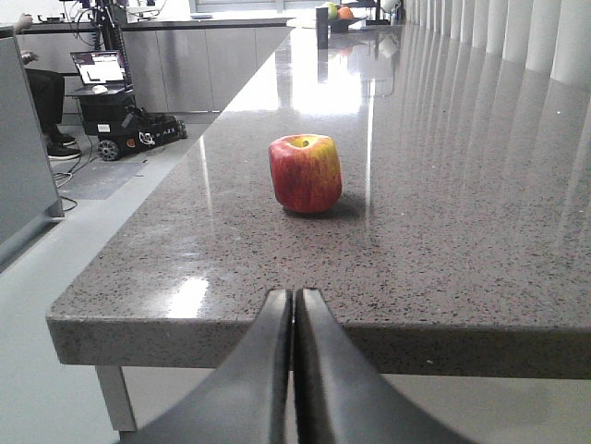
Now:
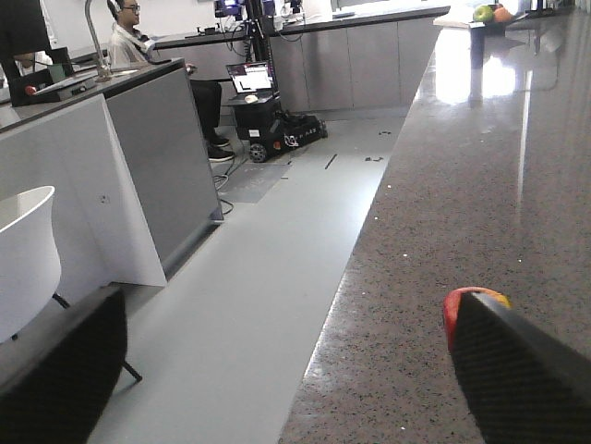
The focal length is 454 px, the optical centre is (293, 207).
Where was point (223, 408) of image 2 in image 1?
[53, 410]
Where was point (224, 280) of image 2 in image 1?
[62, 277]
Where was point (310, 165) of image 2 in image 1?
[168, 163]
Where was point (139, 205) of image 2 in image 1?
out of view
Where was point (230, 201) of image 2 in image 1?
[73, 198]
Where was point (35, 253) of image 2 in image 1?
out of view
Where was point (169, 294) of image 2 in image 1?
out of view
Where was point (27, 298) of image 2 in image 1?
out of view
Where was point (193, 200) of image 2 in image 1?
[24, 190]
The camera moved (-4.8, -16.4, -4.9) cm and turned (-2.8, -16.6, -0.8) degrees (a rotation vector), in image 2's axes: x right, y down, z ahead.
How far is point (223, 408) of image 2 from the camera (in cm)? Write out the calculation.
In image 1: (53, 410)
Lens distortion: small
Without the rotation = (53, 410) rotated by (2.8, 16.6, 0.8) degrees = (203, 363)
Disparity in y = 363 − 408 = -45 px
Pixels from centre = 363 − 207 = 156 px
Depth = (focal length × move down − pixels from centre × move ahead) ÷ disparity = (454 × (-16.4) − 156 × (-4.9)) ÷ (-45) = (-7445.6 − (-764.4)) ÷ (-45) = -6681.2 ÷ (-45) = 148.5 cm
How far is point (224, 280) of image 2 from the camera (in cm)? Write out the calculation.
In image 1: (62, 277)
Lens distortion: small
Without the rotation = (62, 277) rotated by (2.8, 16.6, 0.8) degrees = (210, 247)
Disparity in y = 247 − 280 = -33 px
Pixels from centre = 247 − 207 = 40 px
Depth = (focal length × move down − pixels from centre × move ahead) ÷ disparity = (454 × (-16.4) − 40 × (-4.9)) ÷ (-33) = (-7445.6 − (-196)) ÷ (-33) = -7249.6 ÷ (-33) = 219.7 cm
